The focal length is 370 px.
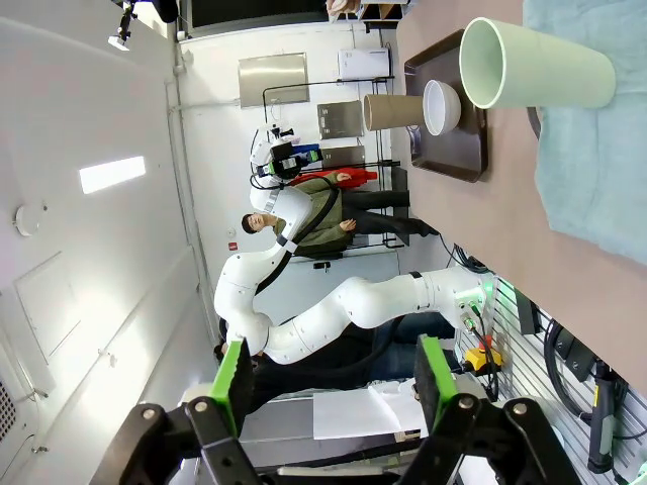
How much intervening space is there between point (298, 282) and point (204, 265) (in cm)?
129.3

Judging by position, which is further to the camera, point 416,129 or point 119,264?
point 119,264

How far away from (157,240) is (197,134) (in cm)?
157.3

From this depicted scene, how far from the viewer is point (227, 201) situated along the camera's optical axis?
4.427 metres

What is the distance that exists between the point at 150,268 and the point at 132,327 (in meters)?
0.676

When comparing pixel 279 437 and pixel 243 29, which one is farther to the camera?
pixel 243 29

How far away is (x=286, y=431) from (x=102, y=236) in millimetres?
2429

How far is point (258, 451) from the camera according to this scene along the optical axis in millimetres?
3027

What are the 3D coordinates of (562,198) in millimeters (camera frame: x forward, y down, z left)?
(385, -64, -288)

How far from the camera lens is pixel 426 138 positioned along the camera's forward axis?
2.886ft

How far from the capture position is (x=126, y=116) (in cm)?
264.7

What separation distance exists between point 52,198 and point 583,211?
2276 mm

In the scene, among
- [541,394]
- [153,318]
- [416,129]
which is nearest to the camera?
[541,394]

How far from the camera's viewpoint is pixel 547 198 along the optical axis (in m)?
0.411

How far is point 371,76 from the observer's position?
3.841 meters

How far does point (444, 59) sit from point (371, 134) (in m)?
3.721

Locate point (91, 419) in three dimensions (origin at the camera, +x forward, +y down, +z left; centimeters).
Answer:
(172.6, 102.4, 143.2)

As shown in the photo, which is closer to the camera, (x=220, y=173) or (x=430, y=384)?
(x=430, y=384)

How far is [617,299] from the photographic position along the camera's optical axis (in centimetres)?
32.5

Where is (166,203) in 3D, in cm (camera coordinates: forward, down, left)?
(359.1, -49.5, 170.6)

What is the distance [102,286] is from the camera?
7.122 ft

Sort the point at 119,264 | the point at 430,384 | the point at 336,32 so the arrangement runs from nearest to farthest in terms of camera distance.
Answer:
the point at 430,384
the point at 119,264
the point at 336,32

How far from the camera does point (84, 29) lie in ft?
5.898
